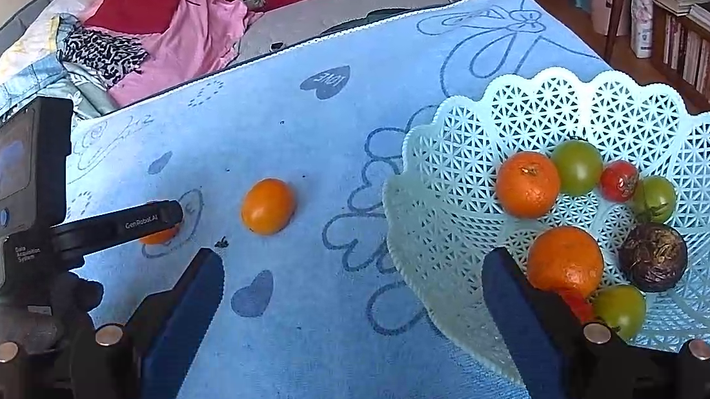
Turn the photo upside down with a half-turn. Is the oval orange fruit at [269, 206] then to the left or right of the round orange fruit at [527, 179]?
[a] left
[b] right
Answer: b
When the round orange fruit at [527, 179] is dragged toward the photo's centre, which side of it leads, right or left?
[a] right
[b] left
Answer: b
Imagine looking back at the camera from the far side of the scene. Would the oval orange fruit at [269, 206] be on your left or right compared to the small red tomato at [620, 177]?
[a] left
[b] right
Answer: b
